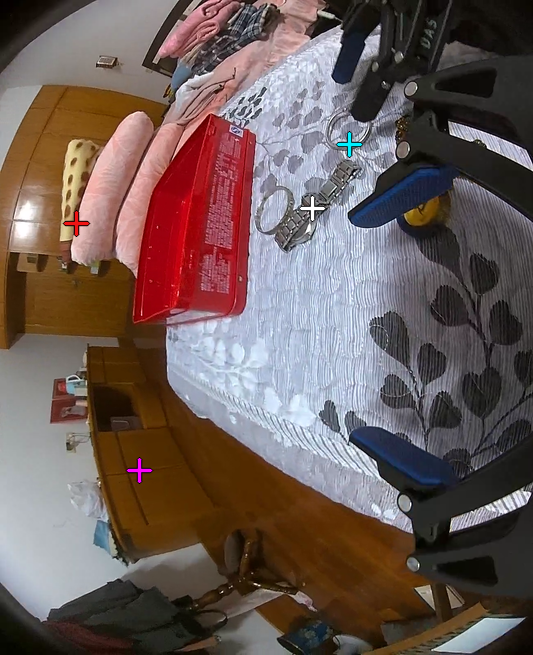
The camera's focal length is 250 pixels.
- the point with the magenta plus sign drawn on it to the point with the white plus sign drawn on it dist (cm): 161
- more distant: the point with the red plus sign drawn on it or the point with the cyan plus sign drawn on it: point with the red plus sign drawn on it
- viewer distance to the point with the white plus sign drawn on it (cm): 17
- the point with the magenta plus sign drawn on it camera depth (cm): 116
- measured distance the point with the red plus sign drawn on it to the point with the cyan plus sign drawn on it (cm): 101
